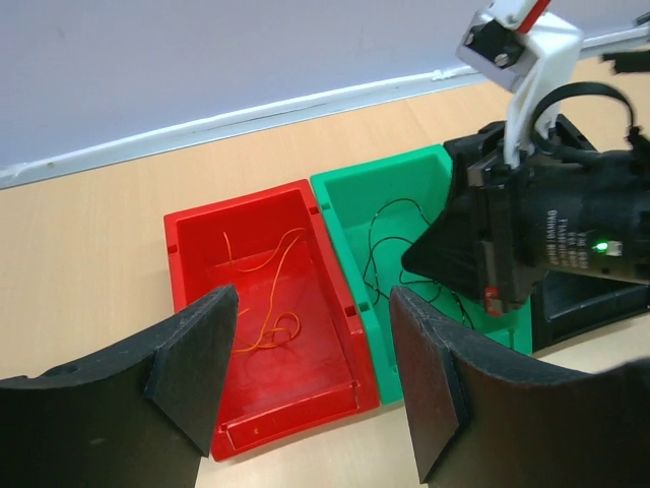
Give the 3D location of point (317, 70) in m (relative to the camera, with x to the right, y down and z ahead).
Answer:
(-0.013, -0.217, 0.480)

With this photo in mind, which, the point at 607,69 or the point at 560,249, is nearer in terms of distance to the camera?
the point at 560,249

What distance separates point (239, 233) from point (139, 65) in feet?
0.77

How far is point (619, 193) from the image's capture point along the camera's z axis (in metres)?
0.18

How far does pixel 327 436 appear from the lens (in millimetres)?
296

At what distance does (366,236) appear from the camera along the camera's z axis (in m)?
0.38

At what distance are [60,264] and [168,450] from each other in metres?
0.37

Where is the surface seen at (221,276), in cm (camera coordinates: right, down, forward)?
(-9.4, 2.3, 35.1)

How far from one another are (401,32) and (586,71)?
0.25 metres

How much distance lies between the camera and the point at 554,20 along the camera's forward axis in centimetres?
18.1

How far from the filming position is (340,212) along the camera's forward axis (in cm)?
36.2

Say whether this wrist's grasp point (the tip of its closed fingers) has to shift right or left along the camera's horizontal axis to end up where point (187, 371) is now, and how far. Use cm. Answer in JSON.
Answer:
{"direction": "left", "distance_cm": 3.0}

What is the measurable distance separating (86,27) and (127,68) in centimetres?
4.9

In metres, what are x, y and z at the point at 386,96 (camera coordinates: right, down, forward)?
(0.075, -0.197, 0.508)

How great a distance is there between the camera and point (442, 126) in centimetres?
46.3

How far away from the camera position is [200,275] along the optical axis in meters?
0.32

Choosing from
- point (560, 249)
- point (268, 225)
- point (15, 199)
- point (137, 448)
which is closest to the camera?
point (137, 448)

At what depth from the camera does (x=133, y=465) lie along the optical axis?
7.4 cm

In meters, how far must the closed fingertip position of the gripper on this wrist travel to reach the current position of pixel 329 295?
0.16

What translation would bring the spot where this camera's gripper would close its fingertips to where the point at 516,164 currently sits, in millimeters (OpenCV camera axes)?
(101, -59, 49)

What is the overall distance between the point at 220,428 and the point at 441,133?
0.38m

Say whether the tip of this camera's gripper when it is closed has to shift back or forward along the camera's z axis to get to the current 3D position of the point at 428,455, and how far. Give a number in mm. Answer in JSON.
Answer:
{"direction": "back", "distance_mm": 51}

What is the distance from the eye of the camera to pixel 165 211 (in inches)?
16.21

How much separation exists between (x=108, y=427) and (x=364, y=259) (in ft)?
1.03

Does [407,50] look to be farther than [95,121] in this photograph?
Yes

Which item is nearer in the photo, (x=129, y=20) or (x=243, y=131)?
(x=129, y=20)

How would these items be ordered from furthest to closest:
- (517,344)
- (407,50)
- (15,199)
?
(407,50), (15,199), (517,344)
